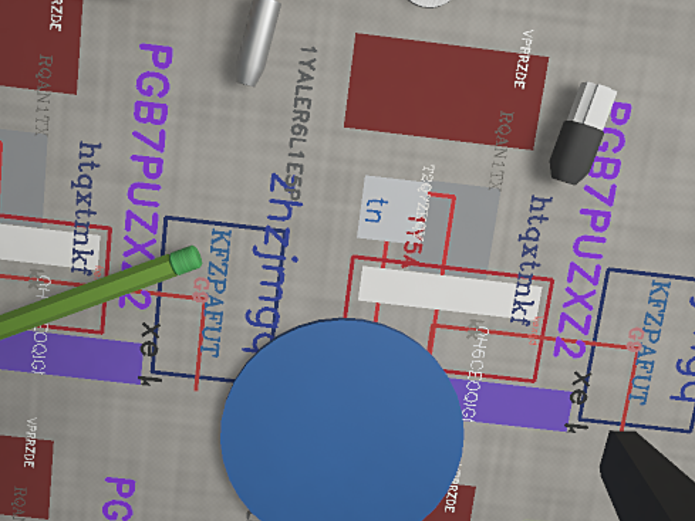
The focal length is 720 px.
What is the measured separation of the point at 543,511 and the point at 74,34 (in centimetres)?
26.7

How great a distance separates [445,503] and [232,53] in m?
0.20

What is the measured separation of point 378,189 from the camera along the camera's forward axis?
0.28m

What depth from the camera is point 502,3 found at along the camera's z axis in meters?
0.27

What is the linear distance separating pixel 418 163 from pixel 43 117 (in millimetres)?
143

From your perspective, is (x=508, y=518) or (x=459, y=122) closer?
(x=459, y=122)

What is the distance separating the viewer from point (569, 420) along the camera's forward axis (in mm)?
299

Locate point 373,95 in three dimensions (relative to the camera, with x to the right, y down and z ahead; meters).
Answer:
(0.010, -0.062, 0.269)

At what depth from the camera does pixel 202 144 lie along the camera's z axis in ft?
0.88

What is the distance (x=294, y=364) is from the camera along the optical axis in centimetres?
28.3

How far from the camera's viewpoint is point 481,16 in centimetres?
26.6

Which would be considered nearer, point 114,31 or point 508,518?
point 114,31

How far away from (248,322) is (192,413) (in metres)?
0.04

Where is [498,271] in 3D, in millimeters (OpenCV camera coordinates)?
(59, 4, 285)

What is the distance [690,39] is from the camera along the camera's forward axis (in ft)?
0.89

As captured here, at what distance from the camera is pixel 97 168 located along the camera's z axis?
10.53 inches
